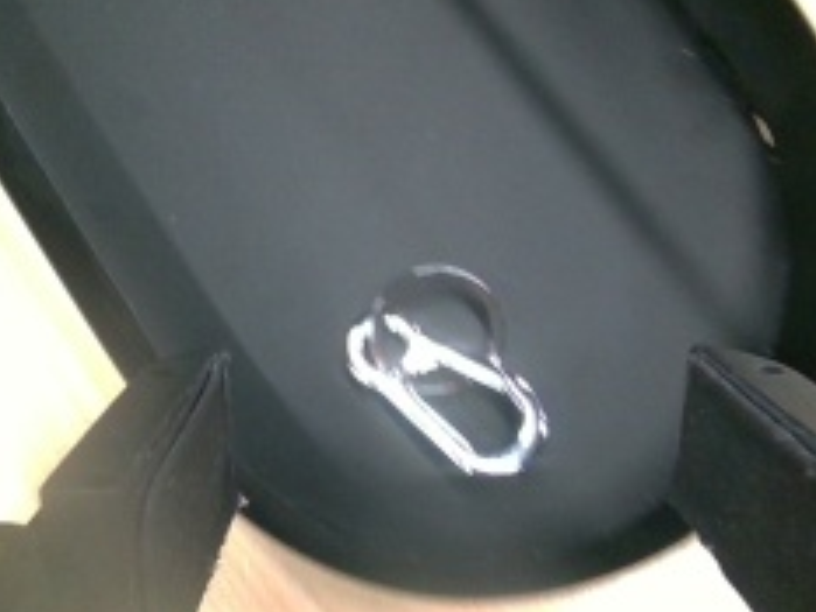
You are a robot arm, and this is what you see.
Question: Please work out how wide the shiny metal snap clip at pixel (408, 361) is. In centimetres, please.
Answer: 3.1 cm

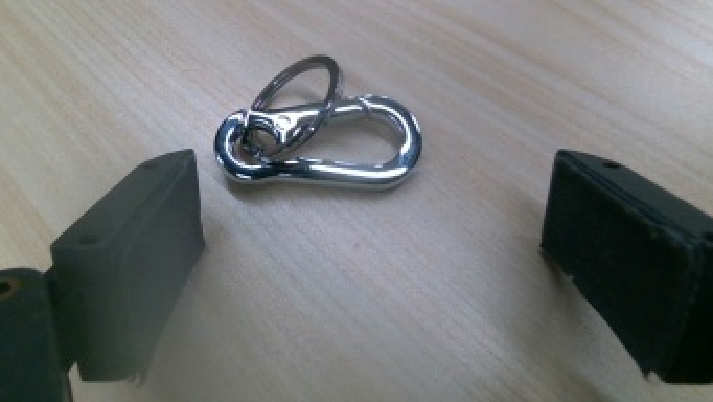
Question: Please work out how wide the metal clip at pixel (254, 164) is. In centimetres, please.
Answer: 4.7 cm

